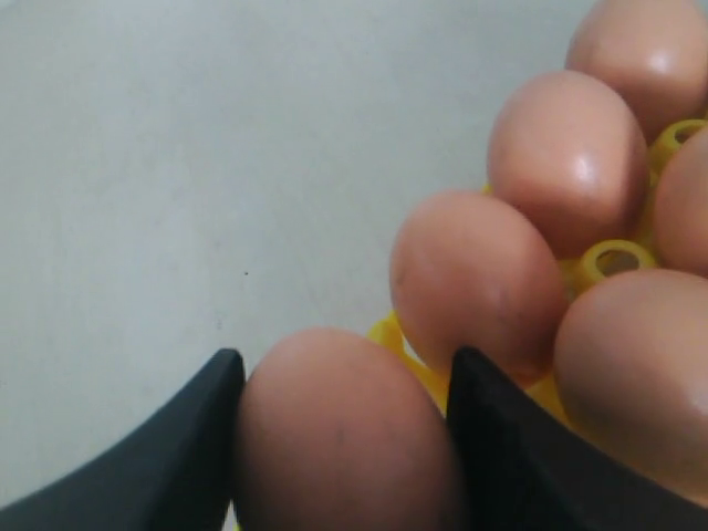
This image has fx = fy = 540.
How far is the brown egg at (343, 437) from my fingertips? About 2.7 cm.
